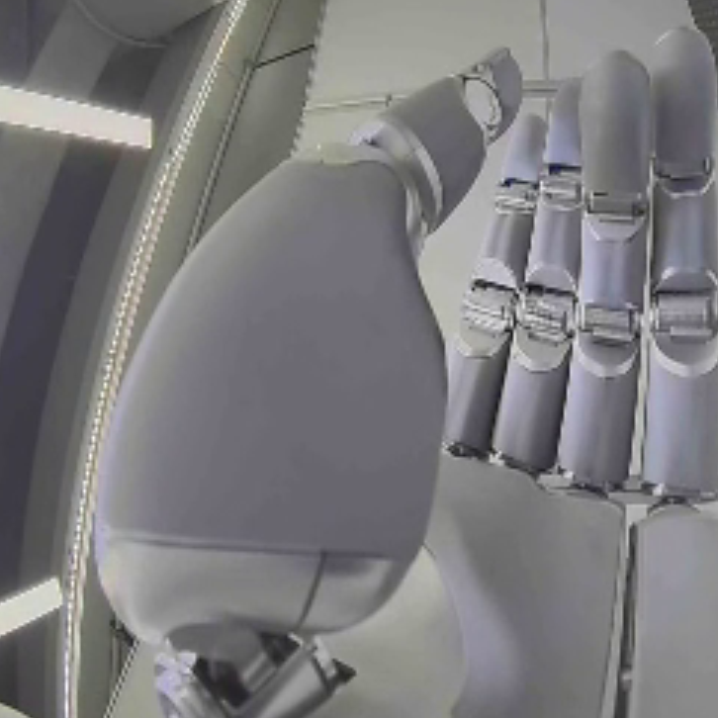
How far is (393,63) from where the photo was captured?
1194 mm

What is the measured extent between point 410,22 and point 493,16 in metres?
0.310

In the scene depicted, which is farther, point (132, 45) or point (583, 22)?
point (132, 45)

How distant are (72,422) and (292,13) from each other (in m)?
1.778

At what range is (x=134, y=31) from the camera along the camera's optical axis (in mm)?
1490

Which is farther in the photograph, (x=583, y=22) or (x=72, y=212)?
(x=72, y=212)

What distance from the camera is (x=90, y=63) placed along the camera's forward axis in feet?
4.604

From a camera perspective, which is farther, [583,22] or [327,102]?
[327,102]

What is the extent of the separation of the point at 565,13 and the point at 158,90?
170.5 centimetres

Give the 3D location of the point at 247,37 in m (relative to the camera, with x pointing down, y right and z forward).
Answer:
(-1.268, -0.613, 1.737)

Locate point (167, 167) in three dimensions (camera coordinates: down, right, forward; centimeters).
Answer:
(-58.4, -80.7, 149.3)

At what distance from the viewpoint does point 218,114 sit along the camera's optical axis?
67.01 inches

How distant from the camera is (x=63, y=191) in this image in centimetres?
147.3

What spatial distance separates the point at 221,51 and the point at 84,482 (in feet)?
5.222

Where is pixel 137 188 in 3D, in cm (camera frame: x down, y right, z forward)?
(-50.7, -92.8, 148.1)

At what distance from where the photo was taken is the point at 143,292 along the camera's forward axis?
1.576m

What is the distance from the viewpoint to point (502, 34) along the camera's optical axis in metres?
1.003

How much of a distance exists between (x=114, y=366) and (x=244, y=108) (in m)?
1.083

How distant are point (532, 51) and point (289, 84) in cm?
105.7

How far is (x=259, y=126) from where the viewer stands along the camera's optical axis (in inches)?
64.03

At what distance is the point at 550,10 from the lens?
0.933 m
